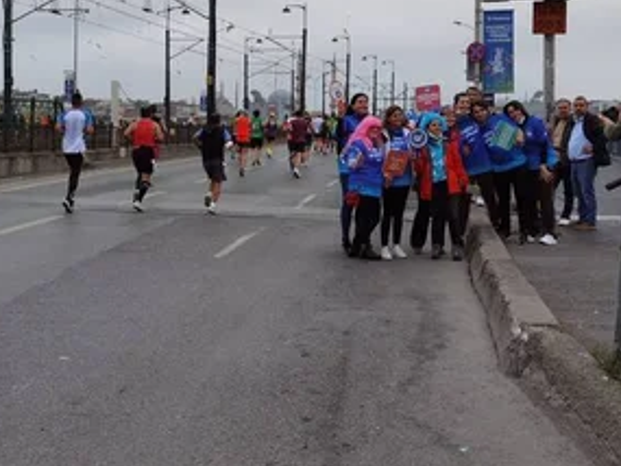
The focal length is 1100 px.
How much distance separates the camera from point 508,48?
24.5 metres

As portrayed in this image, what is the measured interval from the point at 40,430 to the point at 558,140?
10.9m

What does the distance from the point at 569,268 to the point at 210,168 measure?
292 inches

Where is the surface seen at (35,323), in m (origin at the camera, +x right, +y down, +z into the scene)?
(-1.95, 0.64, 7.83)

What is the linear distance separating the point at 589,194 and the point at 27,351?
8903 millimetres

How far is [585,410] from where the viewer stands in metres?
5.56

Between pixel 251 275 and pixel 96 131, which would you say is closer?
pixel 251 275

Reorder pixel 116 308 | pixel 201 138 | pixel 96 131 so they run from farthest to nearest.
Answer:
pixel 96 131 > pixel 201 138 > pixel 116 308

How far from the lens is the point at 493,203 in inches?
534

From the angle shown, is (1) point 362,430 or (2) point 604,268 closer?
(1) point 362,430

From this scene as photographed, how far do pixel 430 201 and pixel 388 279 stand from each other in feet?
6.24

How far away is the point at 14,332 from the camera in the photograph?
24.6ft

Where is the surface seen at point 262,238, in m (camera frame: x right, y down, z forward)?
(-0.59, 0.06, 13.48)

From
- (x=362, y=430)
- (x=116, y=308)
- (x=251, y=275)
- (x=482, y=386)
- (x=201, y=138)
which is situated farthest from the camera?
(x=201, y=138)

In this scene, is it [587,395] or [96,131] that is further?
[96,131]

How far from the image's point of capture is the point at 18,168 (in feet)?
83.6

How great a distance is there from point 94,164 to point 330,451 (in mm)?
28255

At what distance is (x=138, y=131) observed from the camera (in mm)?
16758

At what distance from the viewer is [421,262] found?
11.8 metres

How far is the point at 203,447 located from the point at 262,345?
2.24m

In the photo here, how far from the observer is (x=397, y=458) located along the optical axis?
16.5 ft

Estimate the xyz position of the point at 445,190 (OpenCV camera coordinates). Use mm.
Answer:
(1442, -459, 11834)

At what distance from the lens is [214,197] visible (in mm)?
16586
